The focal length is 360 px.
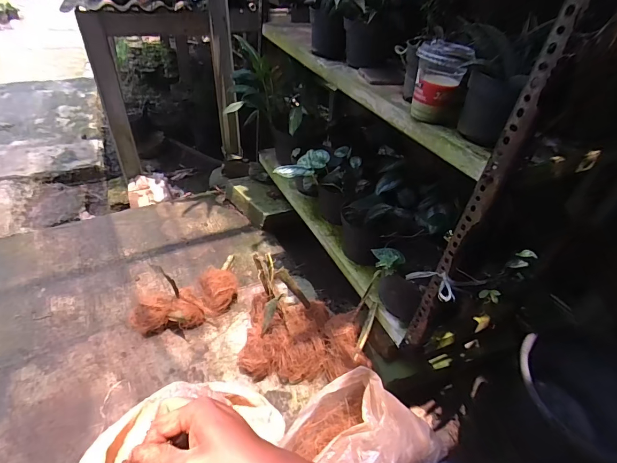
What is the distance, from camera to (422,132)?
24.19 inches

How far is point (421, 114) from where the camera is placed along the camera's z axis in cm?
60.9

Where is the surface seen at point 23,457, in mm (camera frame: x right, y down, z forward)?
(-558, 442, 696)

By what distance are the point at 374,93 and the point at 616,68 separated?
1.351 ft

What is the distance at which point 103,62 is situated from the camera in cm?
116.4

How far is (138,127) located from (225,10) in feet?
2.702

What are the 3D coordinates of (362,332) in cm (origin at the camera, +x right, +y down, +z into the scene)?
(13.1, 24.4, 85.8)

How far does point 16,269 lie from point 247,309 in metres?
0.704

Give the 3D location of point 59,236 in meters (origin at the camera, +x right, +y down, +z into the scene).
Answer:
(-0.831, 0.017, 1.190)

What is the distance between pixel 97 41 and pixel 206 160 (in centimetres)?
83.0

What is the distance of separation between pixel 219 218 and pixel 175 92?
1.334 m

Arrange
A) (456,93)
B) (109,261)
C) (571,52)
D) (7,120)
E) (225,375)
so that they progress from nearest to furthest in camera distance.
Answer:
(571,52) → (456,93) → (225,375) → (109,261) → (7,120)

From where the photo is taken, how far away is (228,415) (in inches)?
12.95

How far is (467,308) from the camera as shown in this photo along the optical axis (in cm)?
60.8

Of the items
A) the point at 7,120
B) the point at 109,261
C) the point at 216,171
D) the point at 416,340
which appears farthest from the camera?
the point at 7,120

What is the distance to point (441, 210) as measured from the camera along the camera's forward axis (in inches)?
32.96

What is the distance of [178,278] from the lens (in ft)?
3.538

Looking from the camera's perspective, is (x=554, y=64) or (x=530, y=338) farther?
(x=530, y=338)

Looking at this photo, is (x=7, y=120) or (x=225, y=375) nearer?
(x=225, y=375)

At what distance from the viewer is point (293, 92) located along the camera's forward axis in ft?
4.150

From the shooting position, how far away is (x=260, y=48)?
1.164 meters

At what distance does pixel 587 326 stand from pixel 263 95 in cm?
117.7
